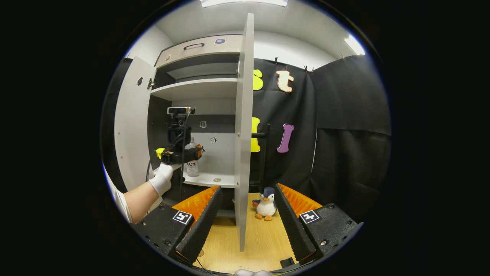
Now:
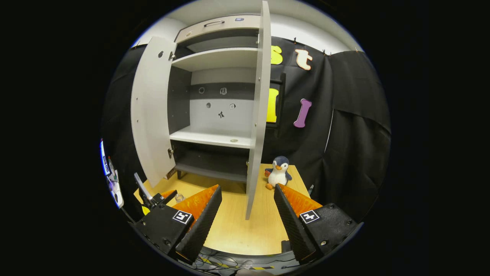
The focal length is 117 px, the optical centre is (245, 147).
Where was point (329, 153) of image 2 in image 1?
[316, 171]
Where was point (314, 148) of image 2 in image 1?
[300, 171]
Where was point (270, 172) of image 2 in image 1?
[257, 203]
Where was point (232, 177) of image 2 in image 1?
[221, 213]
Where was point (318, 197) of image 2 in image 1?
hidden
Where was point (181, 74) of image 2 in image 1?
[160, 104]
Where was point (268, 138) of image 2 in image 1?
[254, 166]
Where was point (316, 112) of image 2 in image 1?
[299, 135]
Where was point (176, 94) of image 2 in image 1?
[156, 126]
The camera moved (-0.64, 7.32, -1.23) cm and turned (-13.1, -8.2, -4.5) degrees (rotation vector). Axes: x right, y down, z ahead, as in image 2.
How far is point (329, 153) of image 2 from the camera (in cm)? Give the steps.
In image 1: (316, 171)
Lens distortion: too large to triangulate
Estimated depth ≈ 93.8 cm
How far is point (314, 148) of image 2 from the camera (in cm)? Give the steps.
In image 1: (300, 171)
Lens distortion: too large to triangulate
Estimated depth ≈ 100.8 cm
